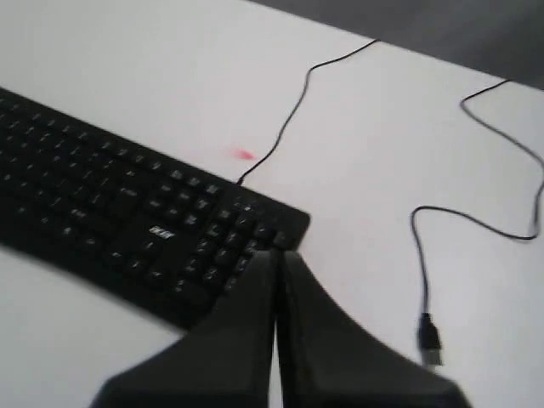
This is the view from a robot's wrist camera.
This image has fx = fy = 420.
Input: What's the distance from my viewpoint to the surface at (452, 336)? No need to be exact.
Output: around 14 in
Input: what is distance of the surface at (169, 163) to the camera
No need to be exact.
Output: around 16 in
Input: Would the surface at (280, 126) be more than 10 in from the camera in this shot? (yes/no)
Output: yes
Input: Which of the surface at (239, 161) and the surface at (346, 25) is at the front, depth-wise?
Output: the surface at (239, 161)
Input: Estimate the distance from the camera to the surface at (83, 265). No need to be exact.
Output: around 14 in
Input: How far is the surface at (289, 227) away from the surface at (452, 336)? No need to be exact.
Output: around 6 in
